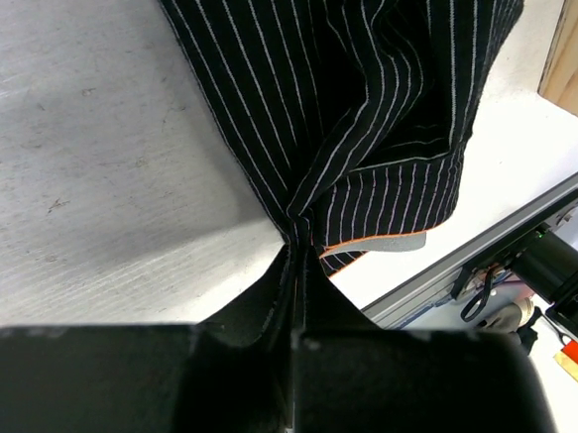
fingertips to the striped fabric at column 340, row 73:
67 mm
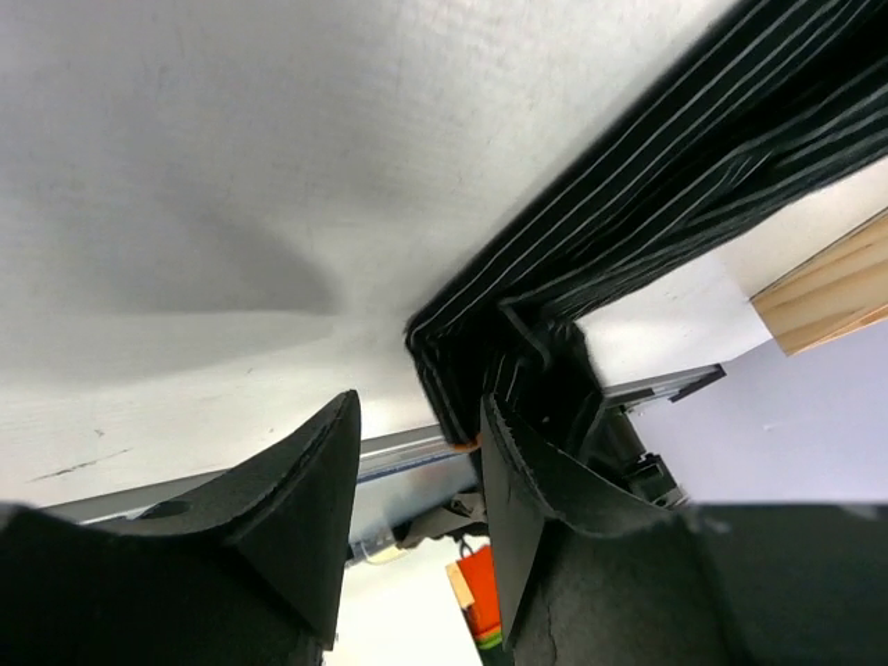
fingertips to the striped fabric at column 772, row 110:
114 mm
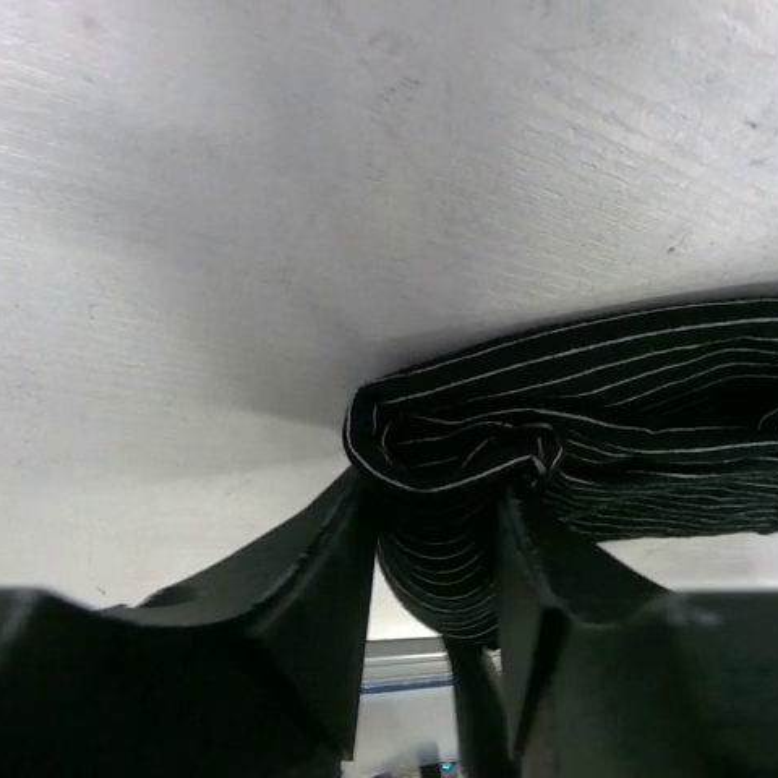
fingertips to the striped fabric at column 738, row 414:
73 mm
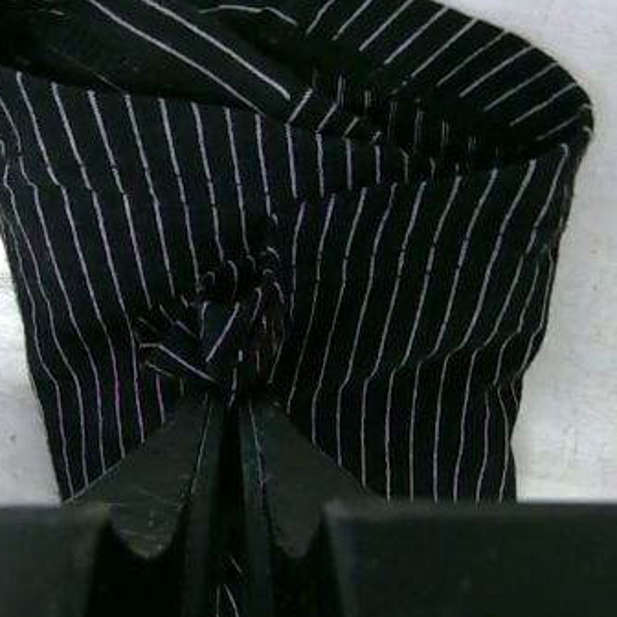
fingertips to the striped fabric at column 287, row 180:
43 mm
